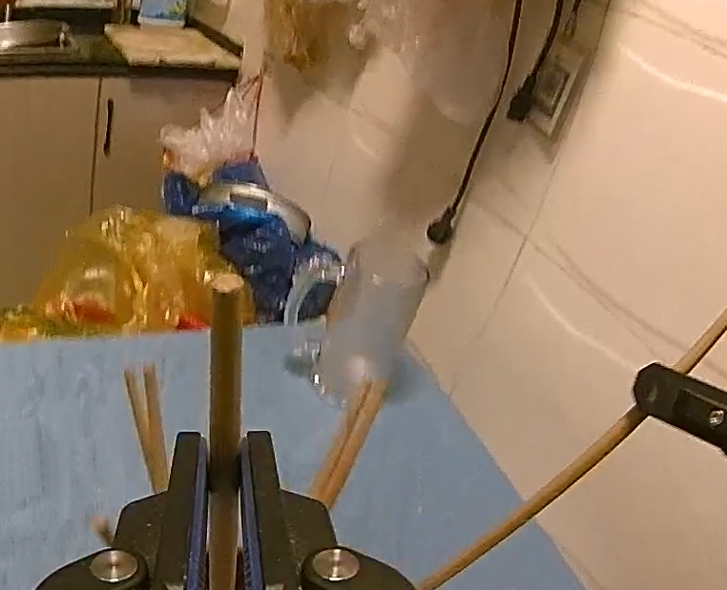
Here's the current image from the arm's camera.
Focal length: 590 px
[request] The point at x=255, y=165 — depth? I need it in millimetres. Reply in plain English.
[reply] Roughly 1240 mm from the viewpoint.
[request] The point at x=12, y=246 — depth? I need it in millimetres. Reply in plain English.
[reply] Roughly 1291 mm from the viewpoint.
[request] The point at x=259, y=517 — depth? I need it in millimetres. Reply in plain English.
[reply] Roughly 92 mm from the viewpoint.
[request] The point at x=404, y=97 — depth? I need it in millimetres. Reply in plain English.
[reply] Roughly 859 mm from the viewpoint.
